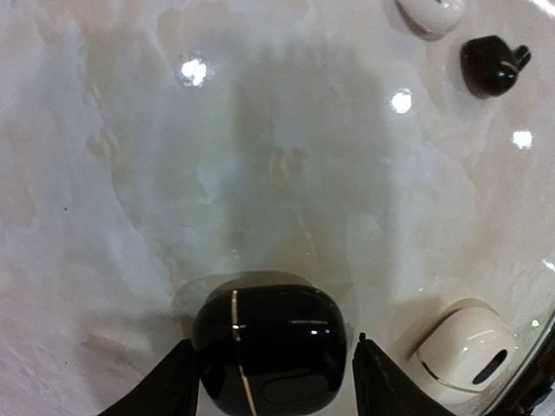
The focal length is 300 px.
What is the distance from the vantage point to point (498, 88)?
0.06 m

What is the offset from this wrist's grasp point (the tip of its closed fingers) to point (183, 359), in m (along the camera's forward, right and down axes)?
(-0.014, -0.028, -0.006)

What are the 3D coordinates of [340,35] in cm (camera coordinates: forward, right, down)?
(6.4, 1.6, -4.2)

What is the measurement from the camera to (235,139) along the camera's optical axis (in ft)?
0.23

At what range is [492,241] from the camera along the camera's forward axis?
0.09 meters

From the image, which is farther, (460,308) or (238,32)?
(460,308)

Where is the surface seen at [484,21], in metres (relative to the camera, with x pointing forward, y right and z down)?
(0.063, 0.064, -0.056)

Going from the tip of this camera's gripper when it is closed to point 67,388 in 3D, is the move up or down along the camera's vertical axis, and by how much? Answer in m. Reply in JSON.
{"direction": "down", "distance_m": 0.041}

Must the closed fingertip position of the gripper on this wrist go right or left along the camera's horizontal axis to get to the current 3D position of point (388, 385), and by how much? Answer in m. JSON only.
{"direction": "right", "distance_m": 0.030}

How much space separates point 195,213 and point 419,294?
8.1cm

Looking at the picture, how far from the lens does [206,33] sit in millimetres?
62

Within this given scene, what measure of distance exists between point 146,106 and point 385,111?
6.2 cm

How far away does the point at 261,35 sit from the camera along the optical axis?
0.207ft

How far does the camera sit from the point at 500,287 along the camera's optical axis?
9.9 cm

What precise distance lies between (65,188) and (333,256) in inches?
3.24

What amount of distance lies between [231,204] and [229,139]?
0.056ft

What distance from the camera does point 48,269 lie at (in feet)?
0.26

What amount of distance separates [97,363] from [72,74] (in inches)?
4.31

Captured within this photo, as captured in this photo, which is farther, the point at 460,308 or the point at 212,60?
the point at 460,308

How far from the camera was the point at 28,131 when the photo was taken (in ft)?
0.21

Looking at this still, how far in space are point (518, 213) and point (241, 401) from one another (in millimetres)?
118

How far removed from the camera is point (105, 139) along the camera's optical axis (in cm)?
6.8

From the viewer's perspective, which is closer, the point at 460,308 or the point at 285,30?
the point at 285,30

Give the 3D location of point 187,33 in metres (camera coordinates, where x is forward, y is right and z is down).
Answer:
(0.061, -0.021, -0.042)

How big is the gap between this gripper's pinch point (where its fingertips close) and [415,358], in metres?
0.06
